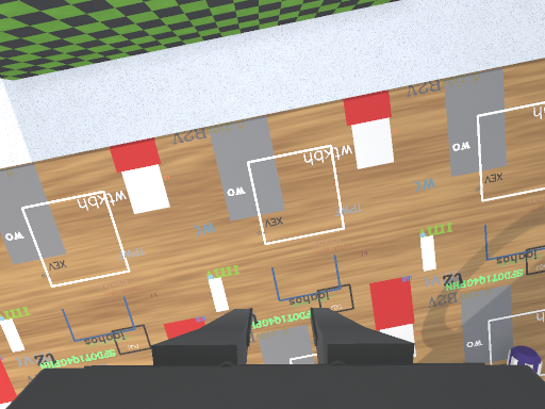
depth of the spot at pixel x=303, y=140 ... 9.5 in
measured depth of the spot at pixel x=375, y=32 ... 43.7 in
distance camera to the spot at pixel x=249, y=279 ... 10.5 in
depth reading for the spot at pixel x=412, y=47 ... 44.3 in
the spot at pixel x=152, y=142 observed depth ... 9.4 in
